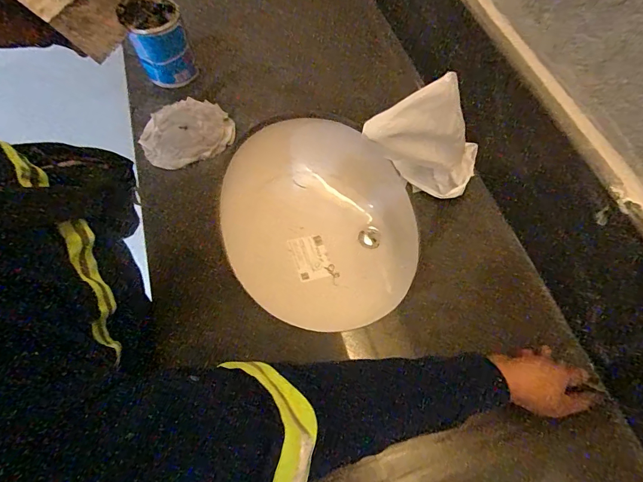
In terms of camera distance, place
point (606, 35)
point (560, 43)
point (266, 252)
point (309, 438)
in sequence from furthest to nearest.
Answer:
point (266, 252) > point (560, 43) > point (606, 35) > point (309, 438)

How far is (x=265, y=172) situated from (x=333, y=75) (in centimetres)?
25.6

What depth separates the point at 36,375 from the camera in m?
0.30

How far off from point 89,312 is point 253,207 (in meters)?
0.55

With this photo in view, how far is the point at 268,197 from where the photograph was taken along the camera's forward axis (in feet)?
2.88

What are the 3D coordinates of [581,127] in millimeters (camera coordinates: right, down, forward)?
(316, -138, 474)

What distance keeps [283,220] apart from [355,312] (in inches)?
10.07

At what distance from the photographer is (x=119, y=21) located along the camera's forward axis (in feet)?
1.14

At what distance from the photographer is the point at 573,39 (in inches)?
18.57

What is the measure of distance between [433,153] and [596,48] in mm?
221

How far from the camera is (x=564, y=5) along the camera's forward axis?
0.47 metres

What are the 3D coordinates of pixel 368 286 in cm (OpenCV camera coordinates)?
(9.8, 9.4, 82.2)

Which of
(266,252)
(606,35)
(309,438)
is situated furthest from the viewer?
(266,252)

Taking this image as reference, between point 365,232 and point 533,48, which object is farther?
point 365,232

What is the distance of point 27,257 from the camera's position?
0.33 m

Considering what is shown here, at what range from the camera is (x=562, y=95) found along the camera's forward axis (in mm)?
497

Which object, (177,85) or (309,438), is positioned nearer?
(309,438)

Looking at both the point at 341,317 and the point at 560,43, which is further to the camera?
the point at 341,317

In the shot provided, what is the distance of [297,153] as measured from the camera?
0.88 metres

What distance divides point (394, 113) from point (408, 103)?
2.2 centimetres

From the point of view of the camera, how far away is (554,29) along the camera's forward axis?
0.49m

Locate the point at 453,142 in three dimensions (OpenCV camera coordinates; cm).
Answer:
(19.5, -14.6, 58.1)

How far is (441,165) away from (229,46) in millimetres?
551
